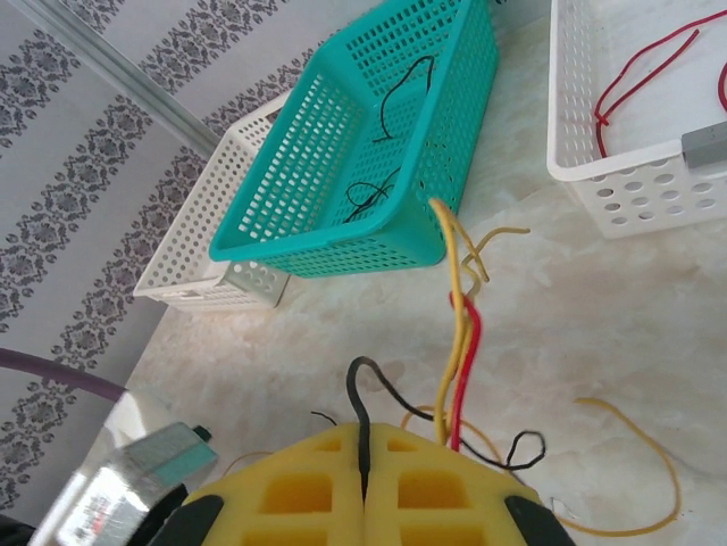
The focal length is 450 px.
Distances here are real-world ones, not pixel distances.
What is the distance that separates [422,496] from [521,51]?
0.519 meters

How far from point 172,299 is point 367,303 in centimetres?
31.4

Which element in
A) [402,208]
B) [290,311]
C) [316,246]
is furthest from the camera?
[290,311]

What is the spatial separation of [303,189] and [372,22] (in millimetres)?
217

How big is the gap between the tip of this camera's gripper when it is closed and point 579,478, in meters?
0.200

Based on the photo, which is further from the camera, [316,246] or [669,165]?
[316,246]

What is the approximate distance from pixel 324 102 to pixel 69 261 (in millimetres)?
480

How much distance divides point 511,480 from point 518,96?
1.480 ft

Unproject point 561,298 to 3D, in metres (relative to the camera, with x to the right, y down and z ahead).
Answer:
(0.134, 0.014, 0.301)

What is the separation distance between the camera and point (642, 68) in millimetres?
354

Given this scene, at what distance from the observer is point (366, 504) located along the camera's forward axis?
0.064 metres

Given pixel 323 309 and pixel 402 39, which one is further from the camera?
pixel 402 39

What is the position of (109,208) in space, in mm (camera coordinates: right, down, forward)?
(-432, -117, 754)

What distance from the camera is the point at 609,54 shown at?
1.266 ft

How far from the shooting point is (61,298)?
2.279 ft

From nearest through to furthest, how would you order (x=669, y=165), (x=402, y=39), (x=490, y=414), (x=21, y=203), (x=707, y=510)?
1. (x=707, y=510)
2. (x=669, y=165)
3. (x=490, y=414)
4. (x=402, y=39)
5. (x=21, y=203)

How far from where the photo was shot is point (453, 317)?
351mm

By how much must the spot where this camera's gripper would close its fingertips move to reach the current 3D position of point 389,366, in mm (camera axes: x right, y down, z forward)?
(20, 38, 274)

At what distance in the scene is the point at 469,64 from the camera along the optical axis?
41.6 cm

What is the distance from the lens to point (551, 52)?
30.4cm

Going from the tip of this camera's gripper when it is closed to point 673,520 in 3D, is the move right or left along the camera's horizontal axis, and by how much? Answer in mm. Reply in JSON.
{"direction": "right", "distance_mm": 144}

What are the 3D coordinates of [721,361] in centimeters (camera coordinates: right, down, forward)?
(18.3, 4.3, 22.6)

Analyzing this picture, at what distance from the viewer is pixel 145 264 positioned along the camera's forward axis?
0.792 metres

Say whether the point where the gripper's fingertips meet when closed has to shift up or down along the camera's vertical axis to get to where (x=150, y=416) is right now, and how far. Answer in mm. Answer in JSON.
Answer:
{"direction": "down", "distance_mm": 19}

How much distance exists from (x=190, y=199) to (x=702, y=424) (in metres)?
0.687

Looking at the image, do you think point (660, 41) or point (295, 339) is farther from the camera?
point (295, 339)

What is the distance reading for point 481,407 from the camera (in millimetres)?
297
